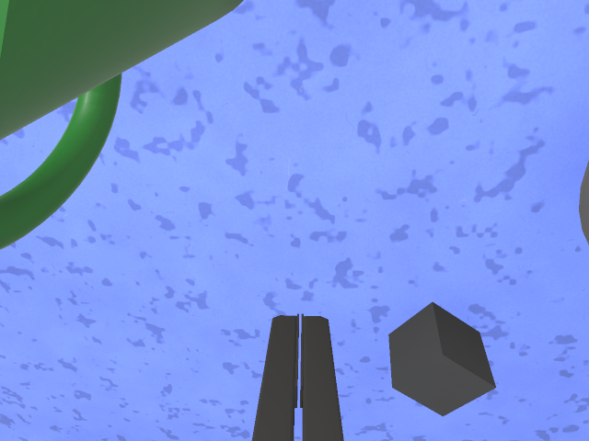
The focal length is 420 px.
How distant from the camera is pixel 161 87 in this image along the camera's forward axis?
0.137 metres

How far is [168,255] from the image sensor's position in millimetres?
178

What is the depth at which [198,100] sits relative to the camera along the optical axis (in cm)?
13.8

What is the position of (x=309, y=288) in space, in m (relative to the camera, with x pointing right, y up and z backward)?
(0.006, -0.029, -0.177)

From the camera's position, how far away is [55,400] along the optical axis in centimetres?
25.6

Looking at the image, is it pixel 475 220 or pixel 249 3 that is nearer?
pixel 249 3

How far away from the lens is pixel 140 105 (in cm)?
14.1

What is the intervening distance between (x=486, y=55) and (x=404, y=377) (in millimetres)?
116

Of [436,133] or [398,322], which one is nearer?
[436,133]

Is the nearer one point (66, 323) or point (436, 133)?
point (436, 133)

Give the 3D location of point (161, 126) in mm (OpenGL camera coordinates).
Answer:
(-46, 33, -145)

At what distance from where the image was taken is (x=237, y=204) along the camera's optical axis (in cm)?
15.9

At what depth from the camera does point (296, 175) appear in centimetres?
14.8

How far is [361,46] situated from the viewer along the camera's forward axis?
122mm

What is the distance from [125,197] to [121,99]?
0.040 metres

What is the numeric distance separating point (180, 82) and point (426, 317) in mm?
128

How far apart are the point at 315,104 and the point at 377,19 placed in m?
0.030
